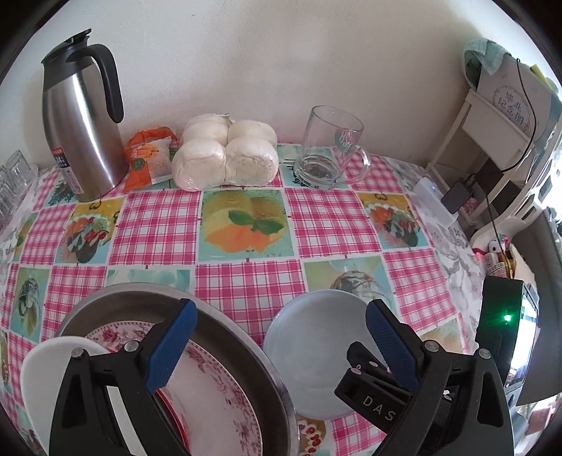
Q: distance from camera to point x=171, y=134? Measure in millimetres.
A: 311 mm
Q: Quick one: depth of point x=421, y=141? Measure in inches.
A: 17.9 in
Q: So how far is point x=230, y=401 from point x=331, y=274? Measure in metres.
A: 0.180 m
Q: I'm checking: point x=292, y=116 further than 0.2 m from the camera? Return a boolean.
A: true
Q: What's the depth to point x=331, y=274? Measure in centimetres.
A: 25.4 cm
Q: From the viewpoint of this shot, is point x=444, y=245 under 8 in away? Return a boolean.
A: false
